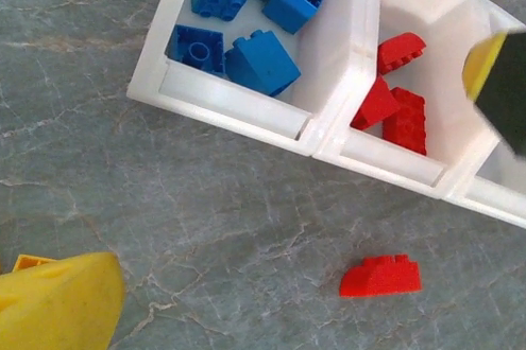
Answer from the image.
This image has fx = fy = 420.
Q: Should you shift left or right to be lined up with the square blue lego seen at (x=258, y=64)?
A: Left.
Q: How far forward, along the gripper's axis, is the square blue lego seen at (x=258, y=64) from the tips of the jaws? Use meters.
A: About 0.193 m.
